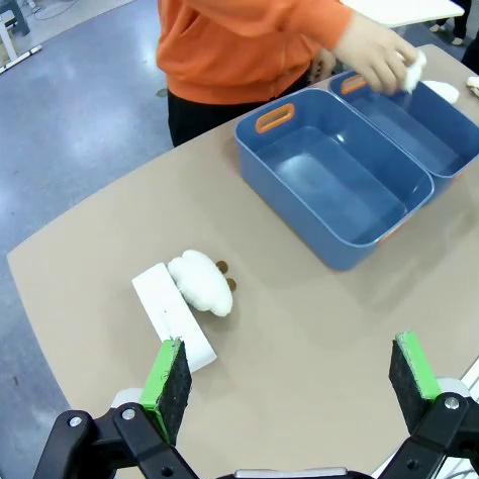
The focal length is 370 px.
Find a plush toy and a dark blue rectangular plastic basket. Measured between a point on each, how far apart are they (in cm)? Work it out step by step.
Plush toy: pixel (200, 280), depth ≈ 45.6 cm
Dark blue rectangular plastic basket: pixel (334, 177), depth ≈ 61.6 cm
Gap across the image ≈ 25.0 cm
Depth gap = 61.6 − 45.6 = 16.0 cm
Distance = √(gap across the image² + depth gap²) = √(25.0² + 16.0²) = 29.7 cm
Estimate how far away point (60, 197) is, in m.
1.517
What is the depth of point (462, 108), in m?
0.780
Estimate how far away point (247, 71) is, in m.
0.636
